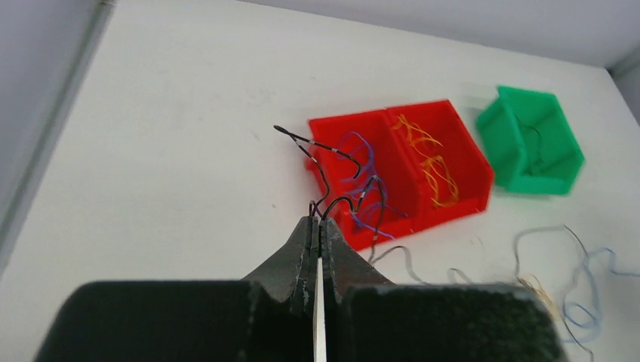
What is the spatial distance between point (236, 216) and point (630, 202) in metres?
0.72

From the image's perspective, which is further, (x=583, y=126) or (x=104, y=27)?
(x=583, y=126)

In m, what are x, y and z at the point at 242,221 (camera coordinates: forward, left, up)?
(0.445, 0.108, -0.048)

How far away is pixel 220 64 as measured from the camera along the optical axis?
565 mm

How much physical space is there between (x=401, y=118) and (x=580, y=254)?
37.6cm

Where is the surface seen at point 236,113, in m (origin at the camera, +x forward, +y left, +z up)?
(0.524, 0.138, 0.117)

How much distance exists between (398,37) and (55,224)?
684 millimetres

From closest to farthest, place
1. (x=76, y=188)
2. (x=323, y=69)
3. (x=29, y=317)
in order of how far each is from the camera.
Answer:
(x=29, y=317) → (x=76, y=188) → (x=323, y=69)

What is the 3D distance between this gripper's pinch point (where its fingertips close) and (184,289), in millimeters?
117

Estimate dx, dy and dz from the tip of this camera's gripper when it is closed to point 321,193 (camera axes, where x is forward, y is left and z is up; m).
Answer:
(0.337, -0.001, 0.008)

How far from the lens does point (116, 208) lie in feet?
1.38

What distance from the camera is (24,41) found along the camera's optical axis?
1.495 ft

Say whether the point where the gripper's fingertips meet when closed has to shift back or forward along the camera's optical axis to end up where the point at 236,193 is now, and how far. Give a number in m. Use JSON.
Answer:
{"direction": "forward", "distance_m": 0.312}

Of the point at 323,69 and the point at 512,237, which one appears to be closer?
the point at 512,237

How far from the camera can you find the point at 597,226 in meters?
0.56

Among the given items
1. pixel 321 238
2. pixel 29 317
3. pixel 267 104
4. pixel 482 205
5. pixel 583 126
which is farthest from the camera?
pixel 583 126

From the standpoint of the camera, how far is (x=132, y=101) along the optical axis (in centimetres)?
49.8

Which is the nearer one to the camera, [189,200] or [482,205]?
[189,200]

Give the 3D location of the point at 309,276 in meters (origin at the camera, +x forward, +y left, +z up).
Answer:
(0.082, 0.003, -0.023)

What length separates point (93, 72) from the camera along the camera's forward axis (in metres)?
0.51

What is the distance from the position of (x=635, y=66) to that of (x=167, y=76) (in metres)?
1.05

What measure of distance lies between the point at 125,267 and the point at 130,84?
294mm

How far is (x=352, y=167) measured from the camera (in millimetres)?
511

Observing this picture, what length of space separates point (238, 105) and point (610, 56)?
910 mm

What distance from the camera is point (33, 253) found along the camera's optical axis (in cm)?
38.0

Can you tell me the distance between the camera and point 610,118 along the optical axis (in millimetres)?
707

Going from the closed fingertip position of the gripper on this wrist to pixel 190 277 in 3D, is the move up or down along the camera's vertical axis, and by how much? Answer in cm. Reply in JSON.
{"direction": "down", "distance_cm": 9.5}
